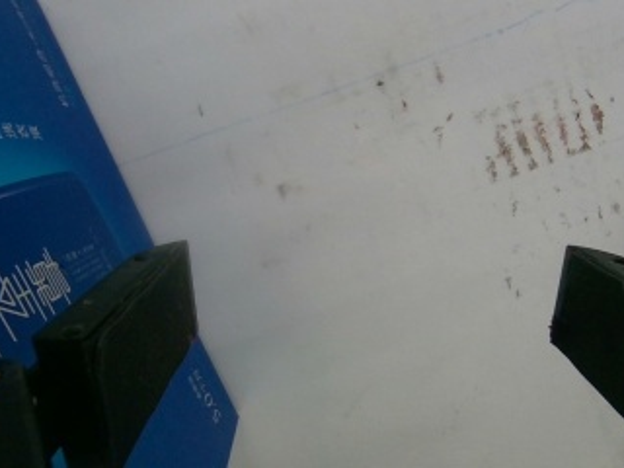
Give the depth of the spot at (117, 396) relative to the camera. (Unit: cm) 6.8 cm.
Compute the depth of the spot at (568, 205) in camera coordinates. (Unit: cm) 23.9 cm.
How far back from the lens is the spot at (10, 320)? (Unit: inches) 4.5 in.
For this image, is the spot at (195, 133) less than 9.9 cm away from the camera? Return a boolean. False
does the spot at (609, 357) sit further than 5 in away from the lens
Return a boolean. False
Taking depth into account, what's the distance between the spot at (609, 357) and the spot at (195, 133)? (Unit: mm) 201 mm.
